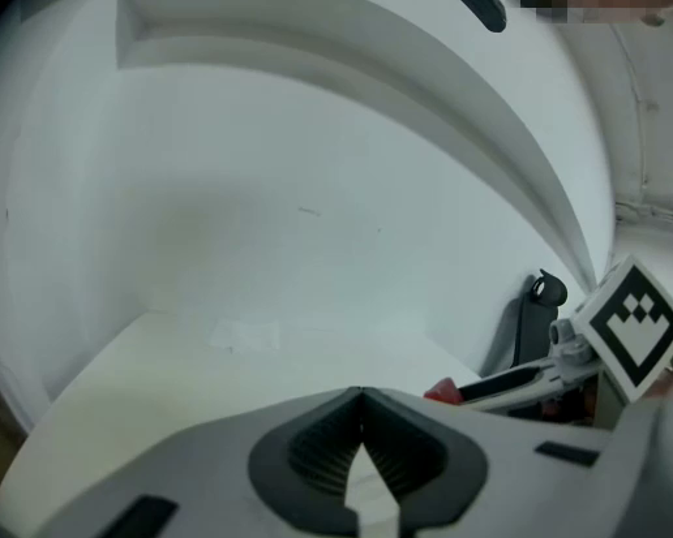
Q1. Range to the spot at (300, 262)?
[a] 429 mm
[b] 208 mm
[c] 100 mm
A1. a

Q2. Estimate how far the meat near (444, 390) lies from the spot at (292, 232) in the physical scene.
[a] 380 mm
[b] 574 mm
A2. a

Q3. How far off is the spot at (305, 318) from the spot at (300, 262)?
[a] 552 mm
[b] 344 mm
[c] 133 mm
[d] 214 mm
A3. c

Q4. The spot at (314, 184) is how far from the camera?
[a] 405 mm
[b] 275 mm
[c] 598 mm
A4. a

